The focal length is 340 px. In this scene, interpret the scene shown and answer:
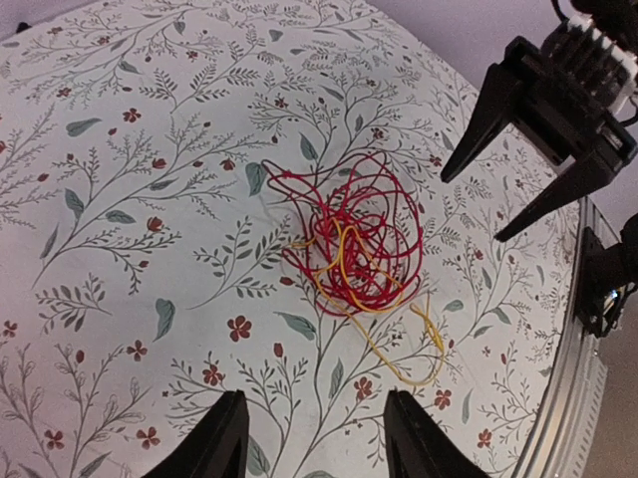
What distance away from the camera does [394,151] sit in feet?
1.123

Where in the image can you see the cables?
[359, 244]

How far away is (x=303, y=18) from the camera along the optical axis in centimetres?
41.5

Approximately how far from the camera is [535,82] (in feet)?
0.523

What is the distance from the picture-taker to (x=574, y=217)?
456mm

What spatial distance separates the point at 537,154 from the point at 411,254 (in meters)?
0.394

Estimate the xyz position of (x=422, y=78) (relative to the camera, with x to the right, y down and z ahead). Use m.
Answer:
(0.155, -0.228, 0.445)

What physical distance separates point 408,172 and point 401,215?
5.7cm

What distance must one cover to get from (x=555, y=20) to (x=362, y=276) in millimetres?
542

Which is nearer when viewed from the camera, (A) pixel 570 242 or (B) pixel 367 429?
(B) pixel 367 429

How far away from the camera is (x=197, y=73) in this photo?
298 mm

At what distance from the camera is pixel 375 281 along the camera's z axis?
0.866 feet

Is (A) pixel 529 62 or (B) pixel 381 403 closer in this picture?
(A) pixel 529 62

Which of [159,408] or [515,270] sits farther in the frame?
[515,270]

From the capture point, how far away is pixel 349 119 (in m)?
0.341

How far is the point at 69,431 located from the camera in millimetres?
142

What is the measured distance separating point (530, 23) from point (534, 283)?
17.11 inches

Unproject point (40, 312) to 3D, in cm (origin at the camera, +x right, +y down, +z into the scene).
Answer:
(-17.7, 5.0, 16.5)
